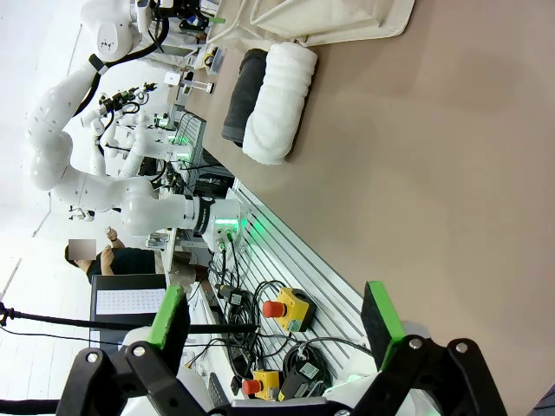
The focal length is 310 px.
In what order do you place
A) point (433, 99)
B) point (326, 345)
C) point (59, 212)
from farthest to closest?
point (59, 212) > point (326, 345) > point (433, 99)

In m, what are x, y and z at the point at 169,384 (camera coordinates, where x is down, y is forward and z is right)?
(0.051, 0.082, -0.033)

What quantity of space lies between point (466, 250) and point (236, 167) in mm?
614

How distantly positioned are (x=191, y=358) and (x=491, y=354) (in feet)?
4.022

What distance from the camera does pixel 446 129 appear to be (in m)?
0.284

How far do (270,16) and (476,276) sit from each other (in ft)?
1.460

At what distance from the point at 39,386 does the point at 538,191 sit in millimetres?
3173

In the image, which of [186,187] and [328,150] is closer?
[328,150]

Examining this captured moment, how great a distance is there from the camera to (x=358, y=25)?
1.149ft

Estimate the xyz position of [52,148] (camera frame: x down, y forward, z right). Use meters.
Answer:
(-0.163, 0.614, -0.550)

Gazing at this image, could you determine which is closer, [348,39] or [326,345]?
[348,39]

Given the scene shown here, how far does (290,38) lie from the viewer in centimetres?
53.1

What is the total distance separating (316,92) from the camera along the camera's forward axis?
1.652 feet

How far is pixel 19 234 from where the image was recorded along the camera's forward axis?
11.918 ft

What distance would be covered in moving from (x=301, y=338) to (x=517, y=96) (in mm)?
651

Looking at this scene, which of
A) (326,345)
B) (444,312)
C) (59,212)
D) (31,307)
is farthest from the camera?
(59,212)

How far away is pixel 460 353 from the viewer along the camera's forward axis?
86 millimetres

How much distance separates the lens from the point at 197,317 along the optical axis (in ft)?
4.267

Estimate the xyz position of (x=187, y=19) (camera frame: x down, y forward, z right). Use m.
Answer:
(-0.459, 0.618, -0.215)

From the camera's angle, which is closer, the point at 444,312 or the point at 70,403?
the point at 70,403

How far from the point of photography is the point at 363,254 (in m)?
0.370

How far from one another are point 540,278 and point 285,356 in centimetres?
62.1

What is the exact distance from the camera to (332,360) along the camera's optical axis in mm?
591
